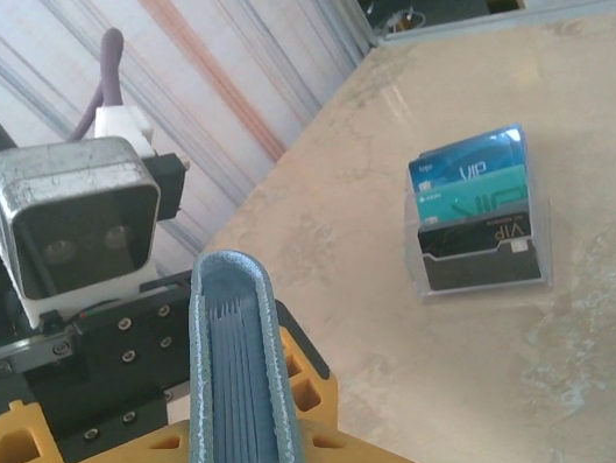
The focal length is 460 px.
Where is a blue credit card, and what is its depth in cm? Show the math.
Location: (480, 195)
Edge pixels: (468, 179), (478, 215)
Size in pixels = √((478 - 468)² + (215 - 179)²) = 37 px
True size ≈ 3.2 cm
Distance from the camera = focal length × true size / size in pixels = 460 × 3.2 / 37 = 39.8 cm
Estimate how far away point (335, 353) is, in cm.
45.1
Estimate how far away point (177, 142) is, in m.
0.736
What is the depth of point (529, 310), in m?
0.355
